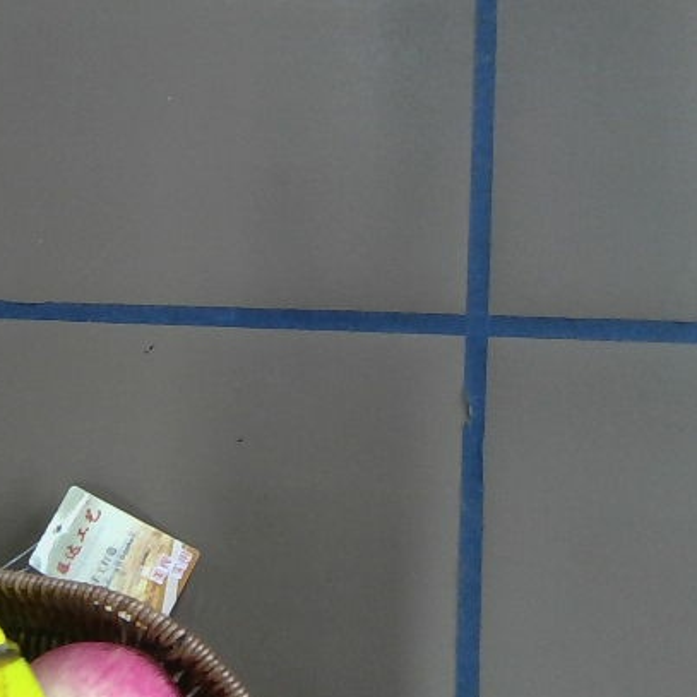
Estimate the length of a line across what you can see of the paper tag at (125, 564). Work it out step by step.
True size ≈ 7.4 cm
Endpoints: (48, 524), (181, 594)
Size in the image = √((181 − 48)² + (594 − 524)²) = 150 px
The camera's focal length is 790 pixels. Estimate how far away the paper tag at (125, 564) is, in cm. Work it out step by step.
Depth = focal length × true size / size in the image = 790 × 7.4 / 150 = 39.0 cm
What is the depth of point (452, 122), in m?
0.39
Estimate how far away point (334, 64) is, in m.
0.40
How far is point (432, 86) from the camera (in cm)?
38.9
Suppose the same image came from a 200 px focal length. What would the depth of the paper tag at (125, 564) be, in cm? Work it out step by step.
Depth = focal length × true size / size in the image = 200 × 7.4 / 150 = 9.9 cm
